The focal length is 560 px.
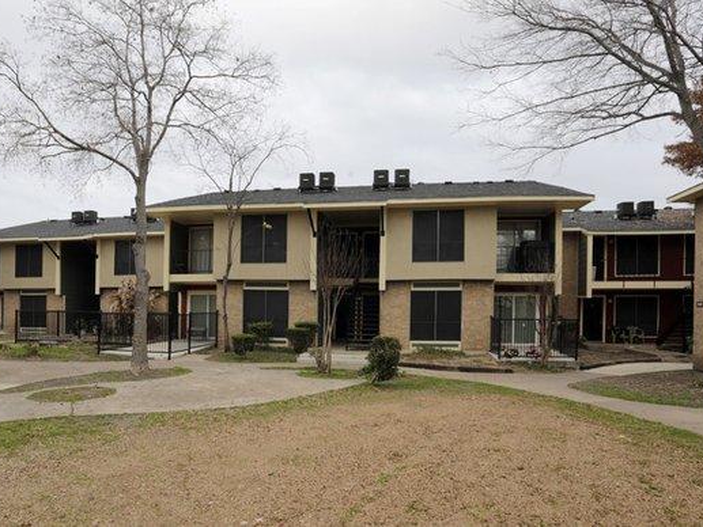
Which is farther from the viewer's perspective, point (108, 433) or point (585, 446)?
point (108, 433)

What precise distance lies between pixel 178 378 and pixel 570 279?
68.3ft

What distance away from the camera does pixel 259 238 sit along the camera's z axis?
2426 cm

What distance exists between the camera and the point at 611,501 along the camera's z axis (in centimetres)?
545

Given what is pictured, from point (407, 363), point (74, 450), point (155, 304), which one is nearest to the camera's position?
point (74, 450)

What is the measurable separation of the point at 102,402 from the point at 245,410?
3.10 meters

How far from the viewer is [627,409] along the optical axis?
11185 millimetres

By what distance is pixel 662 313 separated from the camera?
95.2ft

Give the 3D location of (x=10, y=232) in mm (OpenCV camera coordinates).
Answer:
(-20212, -1812, 32824)

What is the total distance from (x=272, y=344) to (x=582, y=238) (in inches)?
650

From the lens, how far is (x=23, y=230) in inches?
1328

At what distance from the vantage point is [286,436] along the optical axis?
8027 mm

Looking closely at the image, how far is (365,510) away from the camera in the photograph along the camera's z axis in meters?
5.42

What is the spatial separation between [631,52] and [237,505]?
14.7 metres

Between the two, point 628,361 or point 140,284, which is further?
point 628,361

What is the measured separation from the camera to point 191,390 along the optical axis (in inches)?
495

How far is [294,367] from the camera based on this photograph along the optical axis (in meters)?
17.6

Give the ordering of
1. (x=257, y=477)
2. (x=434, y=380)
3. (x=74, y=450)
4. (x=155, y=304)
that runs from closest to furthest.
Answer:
(x=257, y=477) < (x=74, y=450) < (x=434, y=380) < (x=155, y=304)

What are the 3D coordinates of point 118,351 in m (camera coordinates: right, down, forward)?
(-9.04, 3.41, 21.60)

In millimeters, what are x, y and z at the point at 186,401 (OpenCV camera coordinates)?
(-3361, 2819, 11370)

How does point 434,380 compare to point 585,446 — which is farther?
point 434,380

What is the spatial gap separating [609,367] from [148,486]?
17097 millimetres

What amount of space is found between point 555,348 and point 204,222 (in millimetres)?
16305
